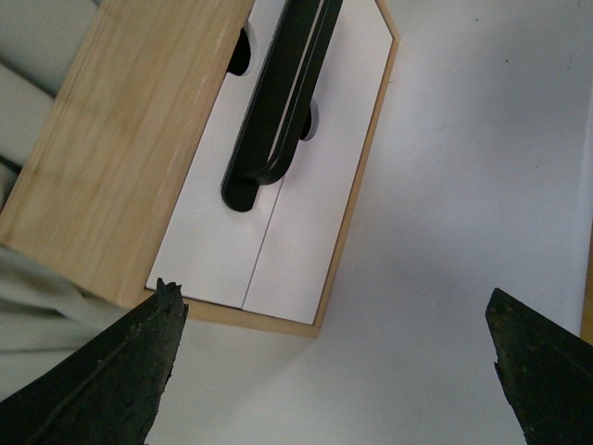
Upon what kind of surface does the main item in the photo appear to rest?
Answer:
It appears to rest on a plain, pale surface.
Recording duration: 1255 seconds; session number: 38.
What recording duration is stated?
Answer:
1255 seconds
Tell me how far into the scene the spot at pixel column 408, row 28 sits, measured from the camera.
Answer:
The distance between the lens and the spot at pixel column 408, row 28 is 41.9 centimeters.
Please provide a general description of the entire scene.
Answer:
A box-like item with light wood sides and a white front lies at an angle in the upper left of the view, with a long black bar fixed across its front. Pale fabric-like material is visible to the left, and a plain pale area extends to the right. Two dark gripper fingers enter from the lower corners.
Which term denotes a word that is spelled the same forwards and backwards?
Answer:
A palindrome
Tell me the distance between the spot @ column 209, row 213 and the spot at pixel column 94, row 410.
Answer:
The actual distance between the spot @ column 209, row 213 and the spot at pixel column 94, row 410 is close to 17.4 centimeters.
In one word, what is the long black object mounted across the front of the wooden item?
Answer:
Handle
